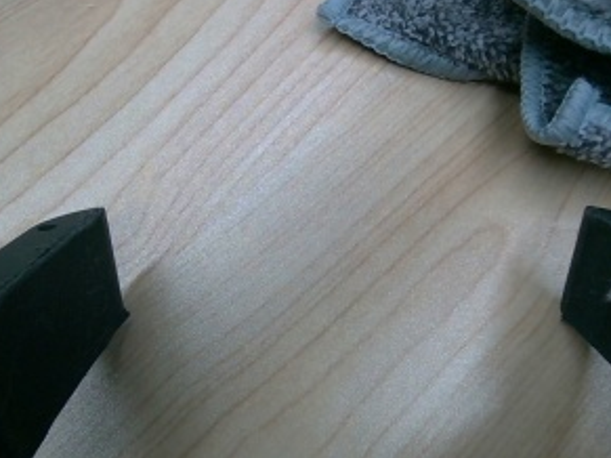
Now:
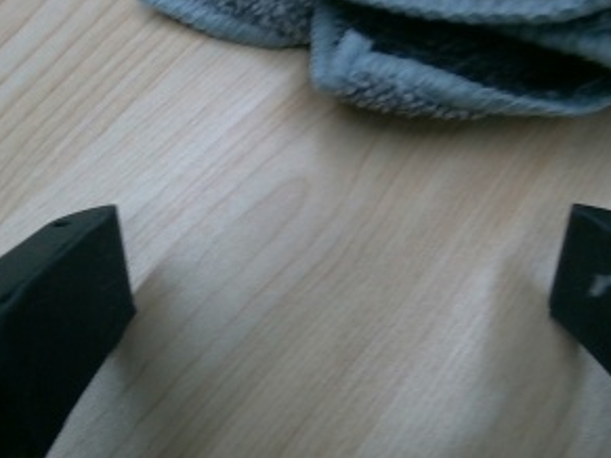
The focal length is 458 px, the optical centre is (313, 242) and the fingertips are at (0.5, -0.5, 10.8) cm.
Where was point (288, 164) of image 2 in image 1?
[482, 208]
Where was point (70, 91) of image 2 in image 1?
[246, 110]
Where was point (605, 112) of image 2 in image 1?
out of view
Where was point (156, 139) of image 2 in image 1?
[341, 168]
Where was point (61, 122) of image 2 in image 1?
[240, 142]
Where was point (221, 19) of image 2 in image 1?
[407, 47]
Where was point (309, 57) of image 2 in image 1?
[515, 99]
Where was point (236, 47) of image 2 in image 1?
[417, 76]
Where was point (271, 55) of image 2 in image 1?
[454, 88]
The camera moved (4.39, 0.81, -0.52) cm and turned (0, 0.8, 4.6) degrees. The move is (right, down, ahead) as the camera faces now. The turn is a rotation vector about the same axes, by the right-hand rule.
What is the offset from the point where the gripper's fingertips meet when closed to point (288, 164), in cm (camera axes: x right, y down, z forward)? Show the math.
Same point in image 1: (482, 208)
Lens distortion: small
Corrected for the turn = (482, 208) rotated by (0, -0.8, -4.6) degrees = (472, 195)
Disparity in x = 472 - 288 = 184 px
Pixels from centre = 472 - 313 = 159 px
Depth = (focal length × move right - pixels from centre × move ahead) / disparity = (458 × 4.39 - 159 × (-0.52)) / 184 = (2010.62 - (-82.68)) / 184 = 2093.3 / 184 = 11.4 cm
Right of the camera = (x - centre x) × depth / focal length = (288 - 313) × 11.4 / 458 = -0.6 cm
Down from the camera = (y - centre y) × depth / focal length = (164 - 242) × 11.4 / 458 = -1.9 cm
Offset = (right, down, depth) - fingertips = (-0.6, -1.9, 11.4) - (0.5, -0.5, 10.8) = (-1.1, -1.4, 0.6) cm
Is that point where the fingertips would close? maybe
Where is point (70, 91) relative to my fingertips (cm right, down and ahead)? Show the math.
Same point in image 1: (246, 110)
Lens distortion: small
Corrected for the turn = (246, 110) rotated by (0, -0.8, -4.6) degrees = (229, 116)
Disparity in x = 229 - 70 = 159 px
Pixels from centre = 229 - 313 = -84 px
Depth = (focal length × move right - pixels from centre × move ahead) / disparity = (458 × 4.39 - (-84) × (-0.52)) / 159 = (2010.62 - 43.68) / 159 = 1966.94 / 159 = 12.4 cm
Right of the camera = (x - centre x) × depth / focal length = (70 - 313) × 12.4 / 458 = -6.6 cm
Down from the camera = (y - centre y) × depth / focal length = (91 - 242) × 12.4 / 458 = -4.1 cm
Offset = (right, down, depth) - fingertips = (-6.6, -4.1, 12.4) - (0.5, -0.5, 10.8) = (-7.1, -3.6, 1.6) cm
Is that point where the fingertips would close? no
